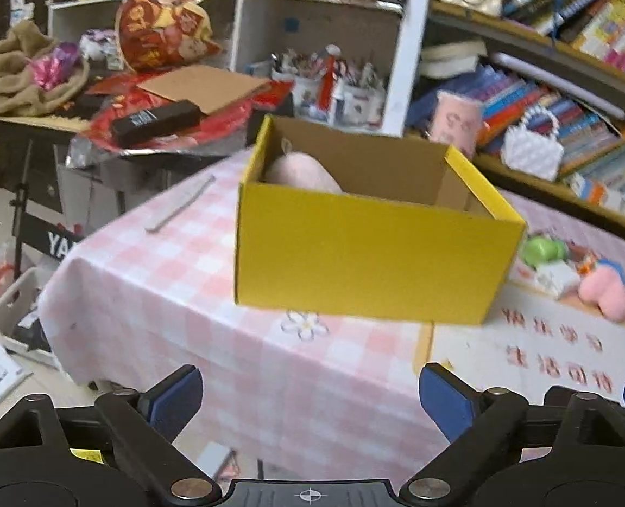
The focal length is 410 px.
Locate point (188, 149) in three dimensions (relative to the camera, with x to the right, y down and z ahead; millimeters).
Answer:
(-201, -170, 623)

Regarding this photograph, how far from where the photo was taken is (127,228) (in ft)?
1.408

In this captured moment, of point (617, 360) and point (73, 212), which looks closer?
point (617, 360)

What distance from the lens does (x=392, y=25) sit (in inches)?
36.77

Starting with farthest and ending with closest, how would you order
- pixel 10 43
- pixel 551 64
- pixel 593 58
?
pixel 10 43 → pixel 551 64 → pixel 593 58

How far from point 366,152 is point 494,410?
435 millimetres

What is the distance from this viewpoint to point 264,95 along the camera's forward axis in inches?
31.19

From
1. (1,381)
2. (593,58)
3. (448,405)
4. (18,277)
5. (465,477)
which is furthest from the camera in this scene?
(18,277)

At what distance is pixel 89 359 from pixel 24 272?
1021mm

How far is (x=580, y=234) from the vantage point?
638 mm

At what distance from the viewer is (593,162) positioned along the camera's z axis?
710 mm

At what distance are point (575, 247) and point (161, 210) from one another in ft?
2.104

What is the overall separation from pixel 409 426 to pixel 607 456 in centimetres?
26.5

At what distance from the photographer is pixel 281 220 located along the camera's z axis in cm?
30.5

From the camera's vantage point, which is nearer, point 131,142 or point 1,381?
point 131,142

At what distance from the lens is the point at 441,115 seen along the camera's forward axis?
637mm

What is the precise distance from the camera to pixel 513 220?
327 mm

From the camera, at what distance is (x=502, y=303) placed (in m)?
0.412

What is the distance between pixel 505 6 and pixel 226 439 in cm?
87.1

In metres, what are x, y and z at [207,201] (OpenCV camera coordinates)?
(-0.135, -0.067, 0.507)

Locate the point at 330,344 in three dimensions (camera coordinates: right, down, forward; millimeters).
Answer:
(15, 75, 329)

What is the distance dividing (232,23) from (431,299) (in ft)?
2.836

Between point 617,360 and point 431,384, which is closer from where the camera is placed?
point 431,384
